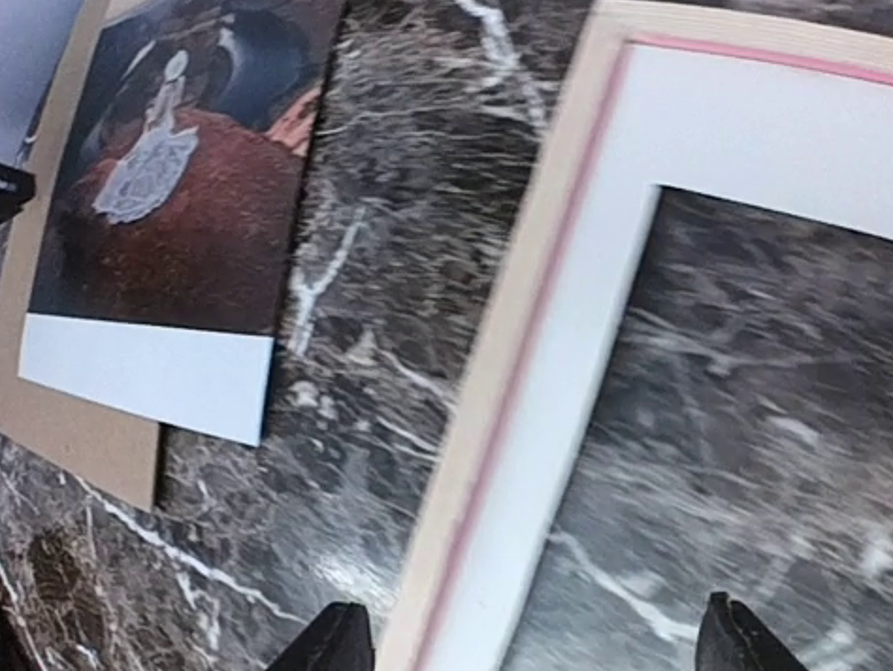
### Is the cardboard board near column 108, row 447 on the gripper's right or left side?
left

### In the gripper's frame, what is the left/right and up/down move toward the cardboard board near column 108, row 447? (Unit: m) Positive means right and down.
-0.244, 0.118

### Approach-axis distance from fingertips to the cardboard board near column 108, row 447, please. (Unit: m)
0.182

